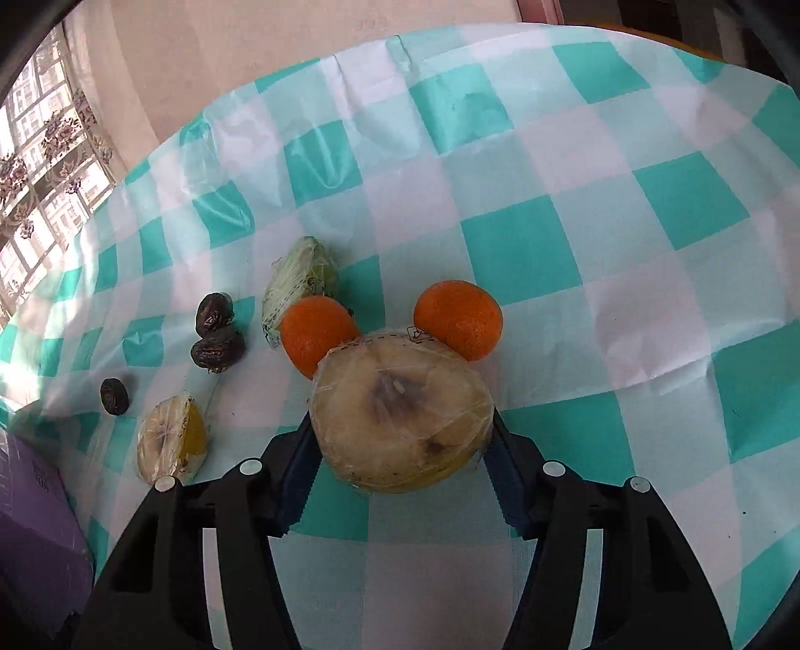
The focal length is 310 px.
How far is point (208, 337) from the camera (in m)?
0.185
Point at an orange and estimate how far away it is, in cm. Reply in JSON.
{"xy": [456, 312], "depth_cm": 12.5}
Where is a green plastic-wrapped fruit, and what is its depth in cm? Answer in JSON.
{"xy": [304, 271], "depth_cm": 16.4}
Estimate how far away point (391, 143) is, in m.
0.185
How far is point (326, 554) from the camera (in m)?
0.101
